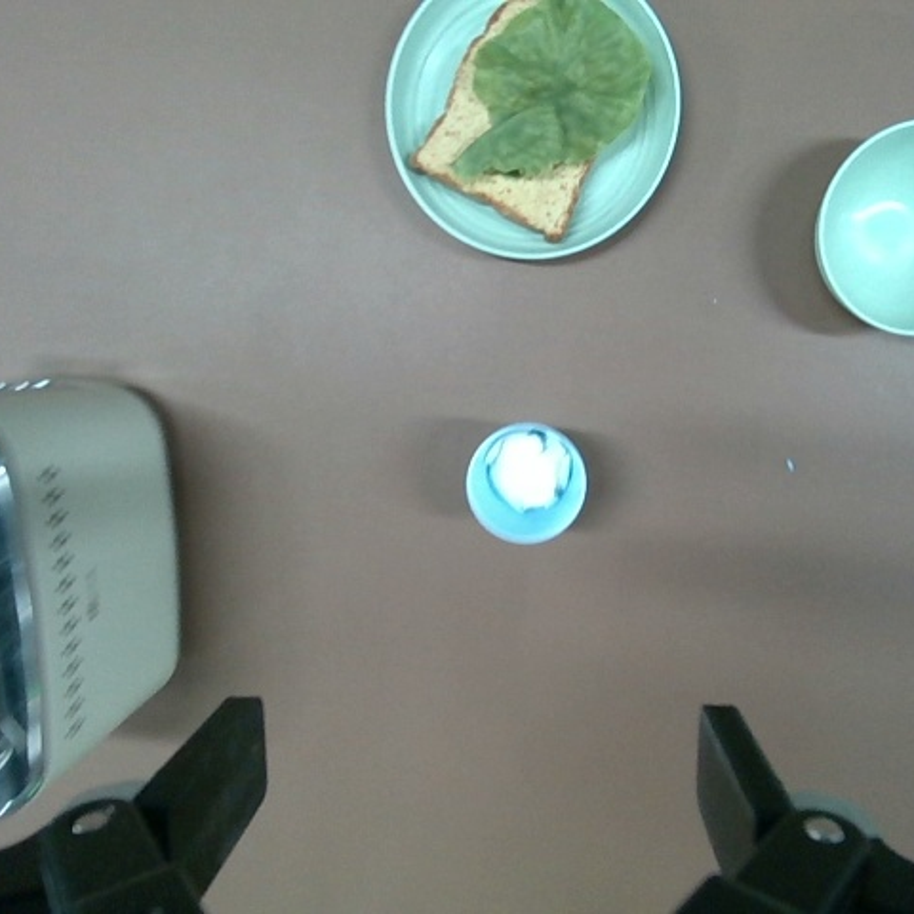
In this image, the green plate near [627, 172] sits on the gripper's right.
